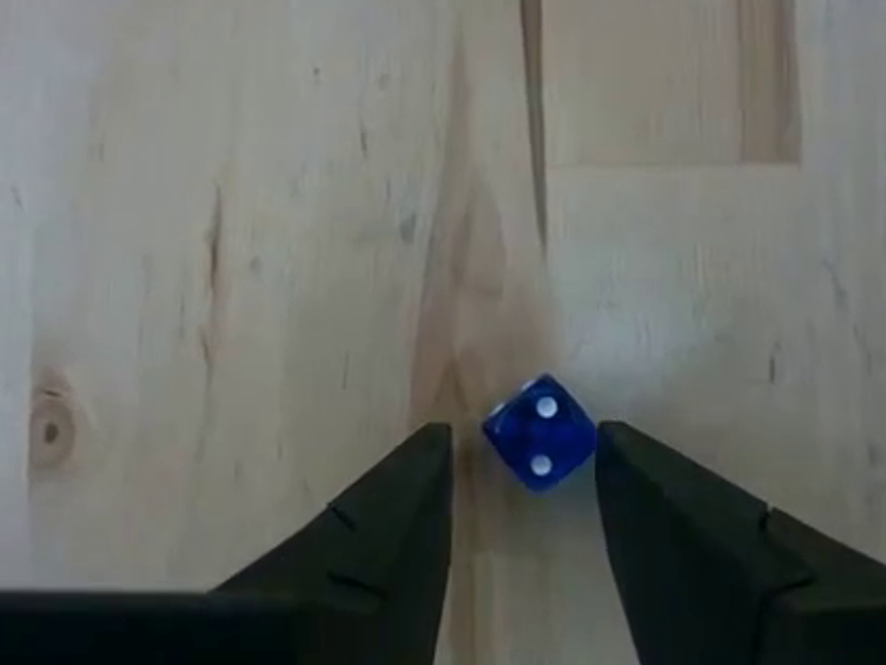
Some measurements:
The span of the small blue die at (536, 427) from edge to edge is 1.4 cm.
